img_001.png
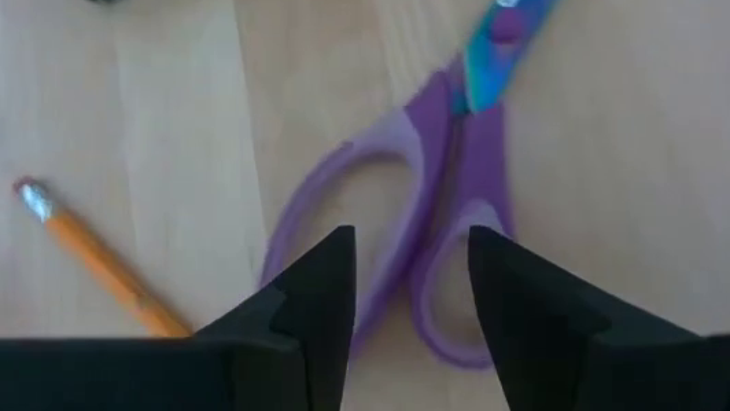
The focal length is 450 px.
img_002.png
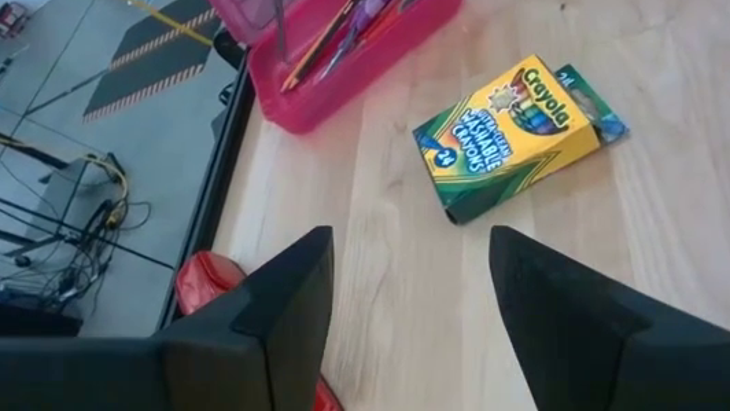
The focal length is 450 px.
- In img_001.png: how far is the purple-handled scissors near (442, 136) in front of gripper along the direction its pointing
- 25 millimetres
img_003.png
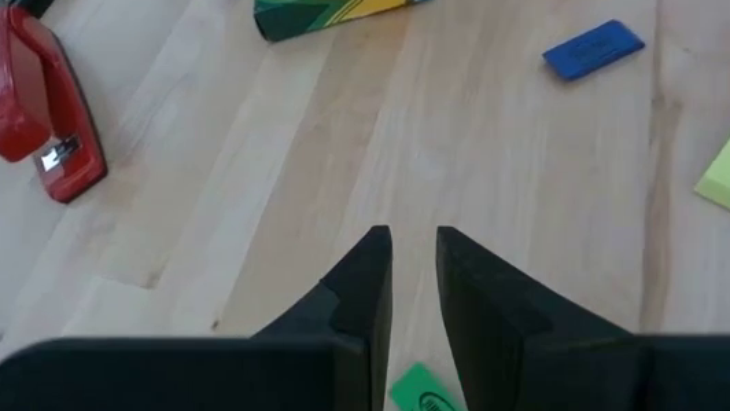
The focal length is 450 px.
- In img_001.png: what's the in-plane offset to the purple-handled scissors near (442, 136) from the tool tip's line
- 9 millimetres right / 21 millimetres up
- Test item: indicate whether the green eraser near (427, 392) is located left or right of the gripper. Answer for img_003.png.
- Right
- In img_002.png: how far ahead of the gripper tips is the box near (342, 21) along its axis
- 378 millimetres
